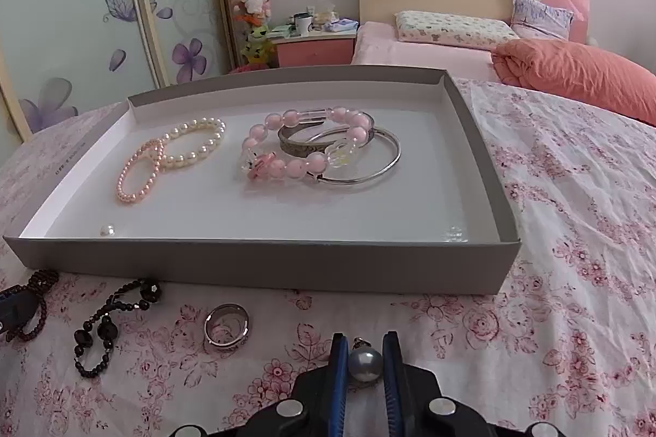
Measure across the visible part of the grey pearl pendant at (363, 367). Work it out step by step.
Physical size ≈ 1.4 cm
Edges: (358, 382), (372, 347)
Apparent size = √((372 - 358)² + (382 - 347)²) = 38 px
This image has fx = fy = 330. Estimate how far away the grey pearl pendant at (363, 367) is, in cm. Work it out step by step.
Distance = focal length · physical size / apparent size = 330 · 1.4 / 38 = 12.2 cm
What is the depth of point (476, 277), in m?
0.131
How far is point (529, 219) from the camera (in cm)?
17.4
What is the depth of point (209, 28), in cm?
147.9
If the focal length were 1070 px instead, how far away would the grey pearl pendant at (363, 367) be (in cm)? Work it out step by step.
Distance = focal length · physical size / apparent size = 1070 · 1.4 / 38 = 39.4 cm
